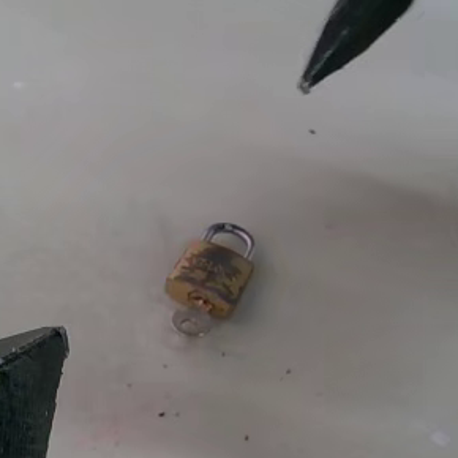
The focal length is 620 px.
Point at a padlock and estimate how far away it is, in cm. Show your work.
Pixel: (209, 274)
Endpoints: (177, 263), (241, 294)
Apparent size = √((241 − 177)² + (294 − 263)²) = 71 px
Actual size ≈ 2.3 cm
Distance from the camera = focal length × actual size / apparent size = 620 × 2.3 / 71 = 20.1 cm
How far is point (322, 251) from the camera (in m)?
0.227
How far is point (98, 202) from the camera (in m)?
0.229
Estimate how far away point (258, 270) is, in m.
0.215
